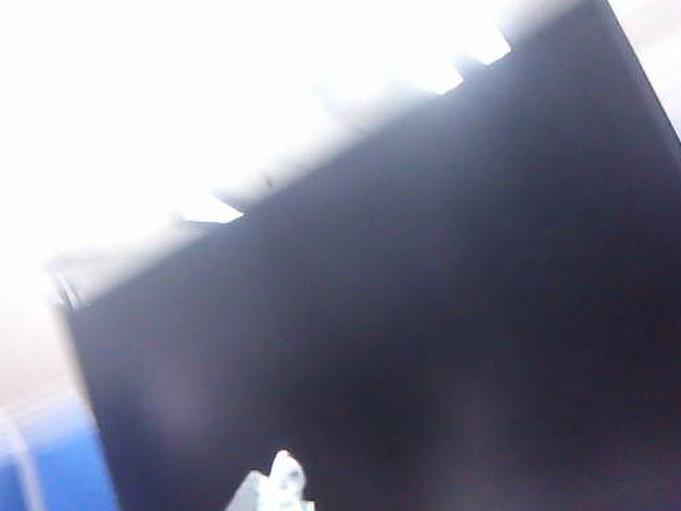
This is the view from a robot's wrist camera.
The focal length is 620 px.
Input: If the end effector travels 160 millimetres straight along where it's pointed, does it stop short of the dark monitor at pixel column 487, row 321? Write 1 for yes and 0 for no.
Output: 1
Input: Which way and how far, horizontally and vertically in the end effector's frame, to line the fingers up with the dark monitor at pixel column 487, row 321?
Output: Right by 4.9 inches, then down by 8.7 inches.
